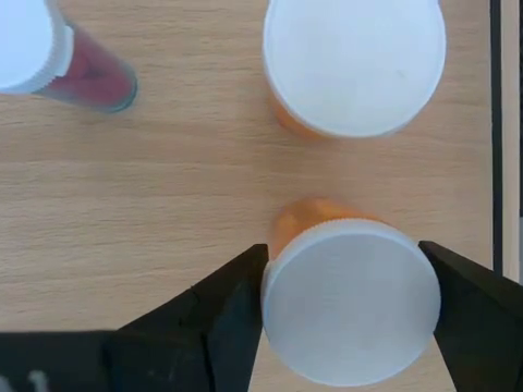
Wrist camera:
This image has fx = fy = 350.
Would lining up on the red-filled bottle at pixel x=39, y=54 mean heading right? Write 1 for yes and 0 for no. 0
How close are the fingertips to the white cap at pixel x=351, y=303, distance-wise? 30 mm
